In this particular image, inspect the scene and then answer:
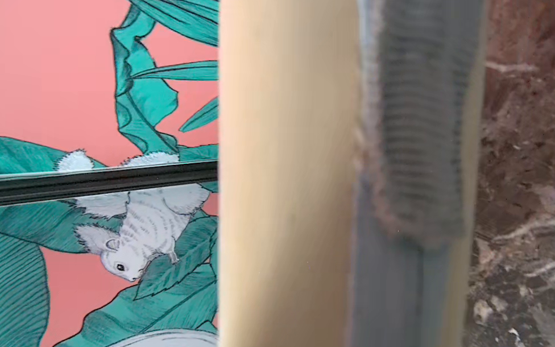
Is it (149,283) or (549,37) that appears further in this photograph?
(149,283)

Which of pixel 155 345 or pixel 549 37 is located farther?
pixel 155 345

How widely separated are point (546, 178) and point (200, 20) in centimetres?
46.6

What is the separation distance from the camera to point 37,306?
63.8 centimetres

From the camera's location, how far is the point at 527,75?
0.18 meters

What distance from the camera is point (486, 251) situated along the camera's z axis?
0.699ft

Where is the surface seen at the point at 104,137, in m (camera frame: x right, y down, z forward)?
(-0.279, -0.050, 0.681)

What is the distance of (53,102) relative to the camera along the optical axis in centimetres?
59.7

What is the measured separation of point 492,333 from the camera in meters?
0.21

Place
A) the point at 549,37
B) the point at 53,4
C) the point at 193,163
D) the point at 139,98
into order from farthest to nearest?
the point at 193,163, the point at 139,98, the point at 53,4, the point at 549,37

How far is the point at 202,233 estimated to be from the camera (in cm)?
75.9

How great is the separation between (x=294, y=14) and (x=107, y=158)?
2.421 feet

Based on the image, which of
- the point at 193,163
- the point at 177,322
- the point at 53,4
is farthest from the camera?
the point at 193,163

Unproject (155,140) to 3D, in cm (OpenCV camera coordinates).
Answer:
(-20.7, -5.0, 71.2)

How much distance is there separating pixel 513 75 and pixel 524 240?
82 millimetres

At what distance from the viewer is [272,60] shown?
5.2 cm

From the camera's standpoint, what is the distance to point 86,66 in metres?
0.56

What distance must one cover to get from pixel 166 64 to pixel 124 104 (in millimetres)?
99

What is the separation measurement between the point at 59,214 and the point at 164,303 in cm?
23.3

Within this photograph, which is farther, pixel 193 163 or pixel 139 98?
pixel 193 163

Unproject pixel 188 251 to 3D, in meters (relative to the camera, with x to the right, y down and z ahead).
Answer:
(-0.161, 0.140, 0.737)

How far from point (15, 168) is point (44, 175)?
0.04m

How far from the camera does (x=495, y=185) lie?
8.01 inches
